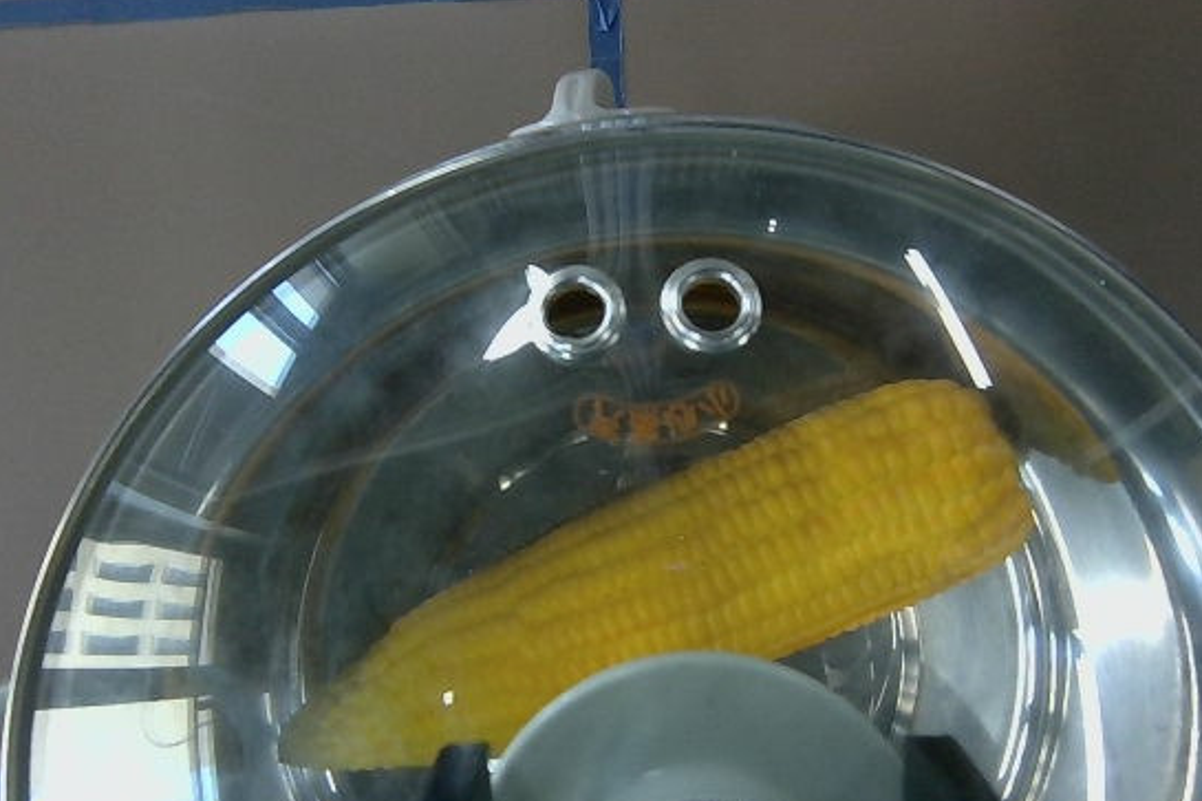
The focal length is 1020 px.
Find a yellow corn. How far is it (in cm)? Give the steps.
Position in the image: (885, 497)
Endpoints: (280, 754), (1009, 445)
Apparent size = √((1009 - 280)² + (754 - 445)²) = 792 px
Actual size ≈ 17.3 cm
Distance = focal length × actual size / apparent size = 1020 × 17.3 / 792 = 22.3 cm
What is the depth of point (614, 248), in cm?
19.9
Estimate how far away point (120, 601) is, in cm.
18.9
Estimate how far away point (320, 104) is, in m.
0.310
